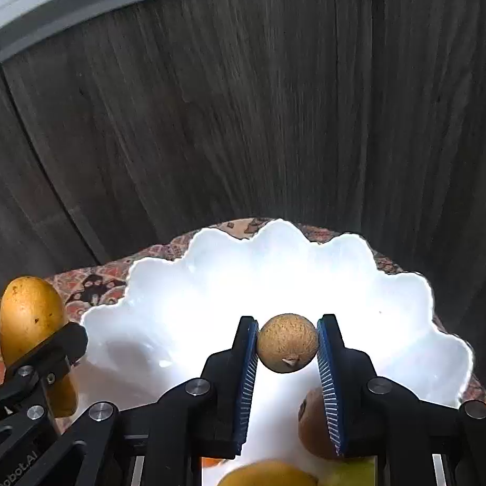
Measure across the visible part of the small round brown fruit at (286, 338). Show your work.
Physical size ≈ 2.1 cm
Opposite edges: (283, 313), (291, 373)
Size in the image = sqrt((291 - 283)^2 + (373 - 313)^2) = 61 px
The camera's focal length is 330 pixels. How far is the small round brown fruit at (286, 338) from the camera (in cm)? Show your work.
Distance from the camera = focal length * physical size / size in the image = 330 * 2.1 / 61 = 11.4 cm
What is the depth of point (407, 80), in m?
0.319
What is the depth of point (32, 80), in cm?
24.5
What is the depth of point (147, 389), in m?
0.225
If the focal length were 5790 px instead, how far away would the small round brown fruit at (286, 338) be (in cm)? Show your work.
Distance from the camera = focal length * physical size / size in the image = 5790 * 2.1 / 61 = 199.3 cm
